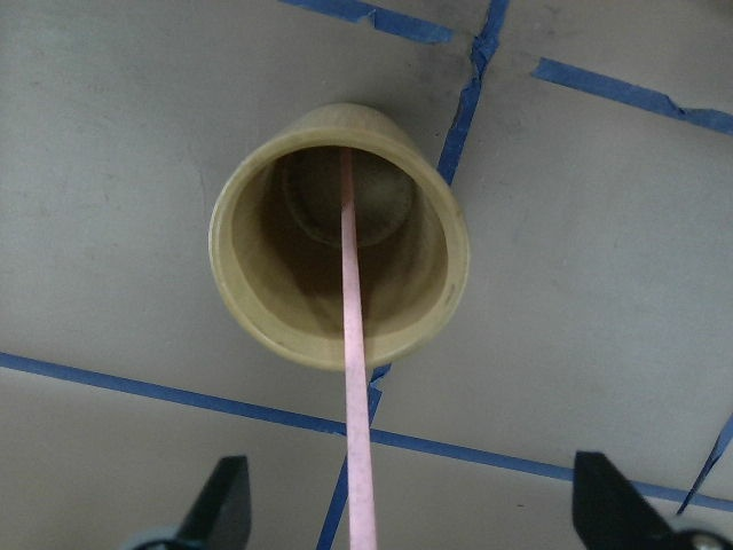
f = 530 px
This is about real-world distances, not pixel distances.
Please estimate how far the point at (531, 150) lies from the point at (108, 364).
About 27.6 centimetres
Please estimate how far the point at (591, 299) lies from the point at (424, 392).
About 11.5 centimetres
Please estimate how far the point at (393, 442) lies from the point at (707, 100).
About 26.8 centimetres
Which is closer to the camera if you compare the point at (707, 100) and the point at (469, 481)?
The point at (707, 100)
